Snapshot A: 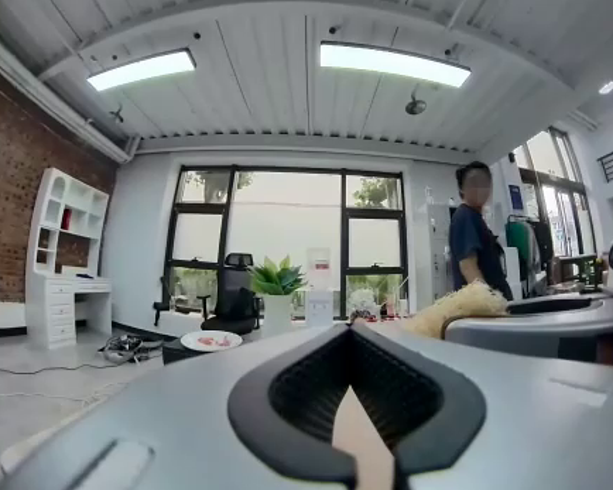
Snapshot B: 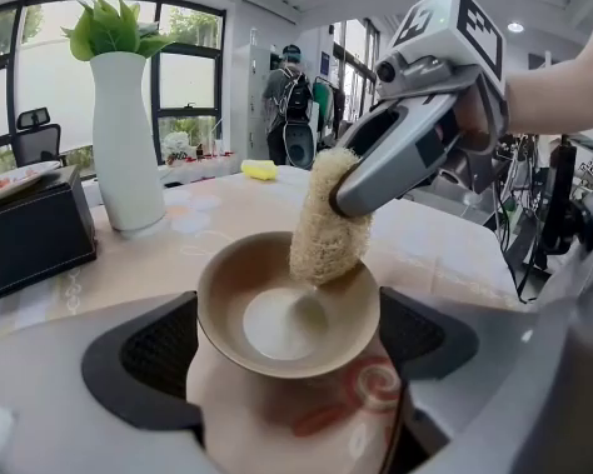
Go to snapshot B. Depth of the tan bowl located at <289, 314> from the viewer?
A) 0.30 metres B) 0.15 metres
B) 0.15 metres
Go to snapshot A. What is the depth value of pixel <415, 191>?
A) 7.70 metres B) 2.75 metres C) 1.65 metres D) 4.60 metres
B) 2.75 metres
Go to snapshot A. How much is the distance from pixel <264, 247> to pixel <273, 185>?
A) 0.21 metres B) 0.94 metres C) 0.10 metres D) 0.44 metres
B) 0.94 metres
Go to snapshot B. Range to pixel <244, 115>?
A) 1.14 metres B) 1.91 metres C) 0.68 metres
B) 1.91 metres
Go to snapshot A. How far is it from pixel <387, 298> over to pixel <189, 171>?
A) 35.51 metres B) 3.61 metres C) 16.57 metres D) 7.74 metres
B) 3.61 metres
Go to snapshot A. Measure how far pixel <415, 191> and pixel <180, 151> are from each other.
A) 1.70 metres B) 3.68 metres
B) 3.68 metres
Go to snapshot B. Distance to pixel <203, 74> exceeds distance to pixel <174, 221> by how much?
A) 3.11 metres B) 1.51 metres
B) 1.51 metres
